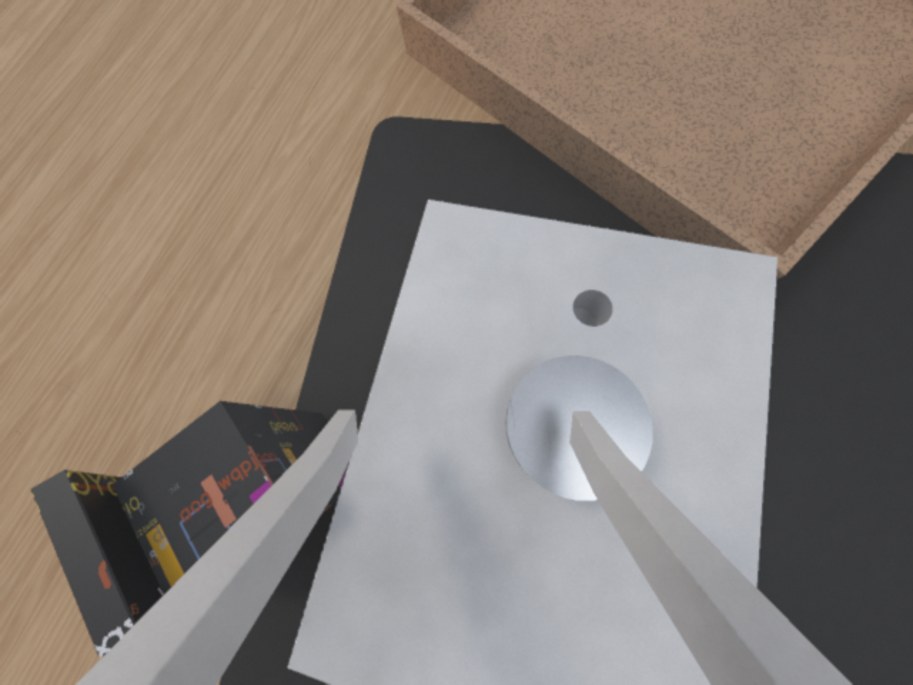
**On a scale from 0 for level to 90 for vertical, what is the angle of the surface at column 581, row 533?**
Approx. 0°

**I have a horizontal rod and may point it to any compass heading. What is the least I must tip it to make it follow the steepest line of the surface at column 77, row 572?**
Approx. 17°

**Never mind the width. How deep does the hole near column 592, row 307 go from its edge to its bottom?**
Approx. 2.6 centimeters

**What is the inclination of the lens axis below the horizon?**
Approx. 75°

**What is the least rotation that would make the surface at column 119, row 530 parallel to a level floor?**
Approx. 73°

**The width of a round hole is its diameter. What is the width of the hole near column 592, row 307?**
Approx. 1.8 centimeters

